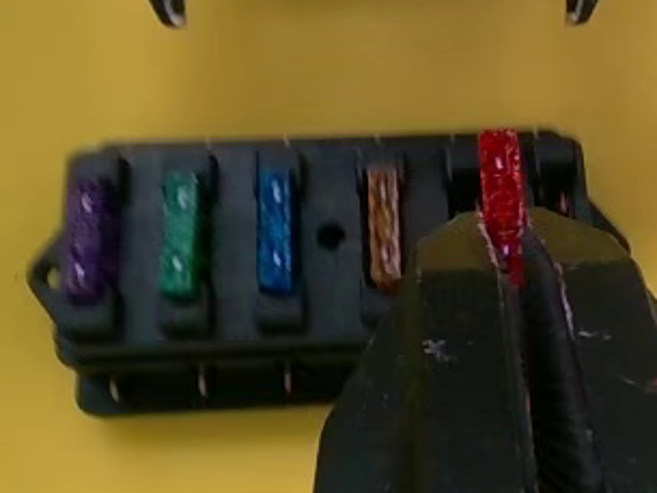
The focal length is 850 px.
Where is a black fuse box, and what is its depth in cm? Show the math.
Location: (229, 345)
Opposite edges: (250, 143), (262, 405)
Size in the image = √((262 - 250)² + (405 - 143)²) = 262 px
Actual size ≈ 4.7 cm
Depth = focal length · actual size / size in the image = 850 · 4.7 / 262 = 15.2 cm
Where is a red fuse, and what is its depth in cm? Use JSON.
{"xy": [498, 147], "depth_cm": 10.2}
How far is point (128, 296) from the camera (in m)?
0.14
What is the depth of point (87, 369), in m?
0.14
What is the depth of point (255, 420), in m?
0.16
